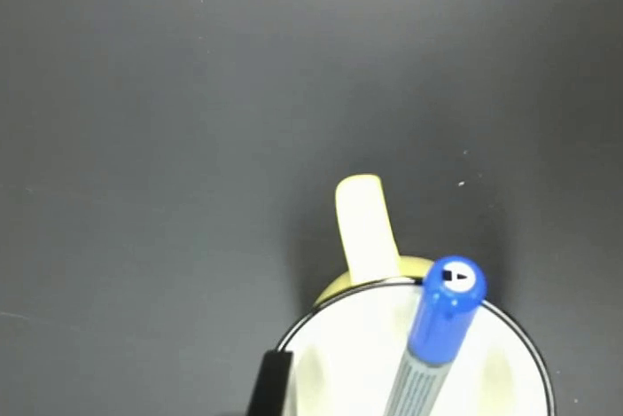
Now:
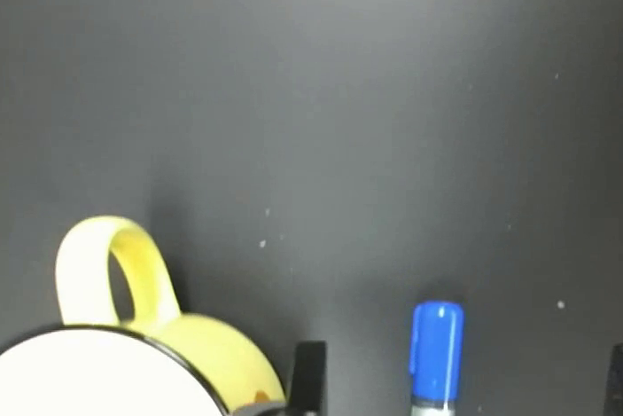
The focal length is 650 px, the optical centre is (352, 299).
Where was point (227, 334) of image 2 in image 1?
hidden
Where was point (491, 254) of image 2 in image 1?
out of view
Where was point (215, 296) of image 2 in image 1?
[417, 237]
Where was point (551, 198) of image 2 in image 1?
out of view
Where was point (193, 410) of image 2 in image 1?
[499, 346]
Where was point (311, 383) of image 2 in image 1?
on the gripper
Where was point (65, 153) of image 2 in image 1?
[260, 108]
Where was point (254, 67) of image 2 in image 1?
[449, 7]
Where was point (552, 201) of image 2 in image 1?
out of view
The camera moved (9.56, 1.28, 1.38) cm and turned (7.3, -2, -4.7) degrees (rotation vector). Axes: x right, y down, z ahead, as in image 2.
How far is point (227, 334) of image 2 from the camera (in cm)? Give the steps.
Same point in image 1: hidden, so can't triangulate
Depth ≈ 25.3 cm
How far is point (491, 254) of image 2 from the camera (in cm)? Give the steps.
Same point in image 1: out of view, so can't triangulate
Depth ≈ 25.8 cm
